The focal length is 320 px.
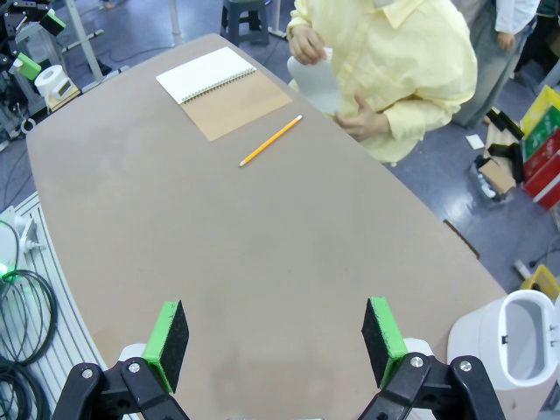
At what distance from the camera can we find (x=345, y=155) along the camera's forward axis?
59.5 centimetres

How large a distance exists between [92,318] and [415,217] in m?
0.574

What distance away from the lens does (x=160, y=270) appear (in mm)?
470

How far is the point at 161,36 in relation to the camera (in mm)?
2313

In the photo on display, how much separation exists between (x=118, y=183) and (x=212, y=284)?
0.895 ft

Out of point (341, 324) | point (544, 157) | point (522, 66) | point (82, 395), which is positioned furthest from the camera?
point (522, 66)

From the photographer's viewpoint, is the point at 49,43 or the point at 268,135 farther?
the point at 49,43

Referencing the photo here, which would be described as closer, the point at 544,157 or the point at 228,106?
the point at 228,106

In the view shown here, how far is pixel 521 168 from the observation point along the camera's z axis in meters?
1.708

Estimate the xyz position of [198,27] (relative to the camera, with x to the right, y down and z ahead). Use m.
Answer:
(-0.733, -1.703, 2.419)

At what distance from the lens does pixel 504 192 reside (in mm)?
1550

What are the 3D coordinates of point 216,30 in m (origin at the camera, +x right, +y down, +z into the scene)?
(-0.553, -1.632, 2.387)

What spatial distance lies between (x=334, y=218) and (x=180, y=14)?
3053 millimetres

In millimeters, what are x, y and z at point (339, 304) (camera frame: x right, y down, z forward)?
(88, 129, 460)

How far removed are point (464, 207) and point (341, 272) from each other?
1546mm

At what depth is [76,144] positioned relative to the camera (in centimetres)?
58.7

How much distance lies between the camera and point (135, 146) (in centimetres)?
58.7

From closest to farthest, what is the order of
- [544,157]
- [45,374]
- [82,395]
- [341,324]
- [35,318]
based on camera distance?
[82,395] < [341,324] < [45,374] < [35,318] < [544,157]

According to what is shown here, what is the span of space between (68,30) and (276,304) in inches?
150.52

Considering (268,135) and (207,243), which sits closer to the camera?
(207,243)

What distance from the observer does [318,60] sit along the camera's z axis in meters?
0.668

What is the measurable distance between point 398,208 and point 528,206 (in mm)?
1886

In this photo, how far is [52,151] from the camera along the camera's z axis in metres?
0.578
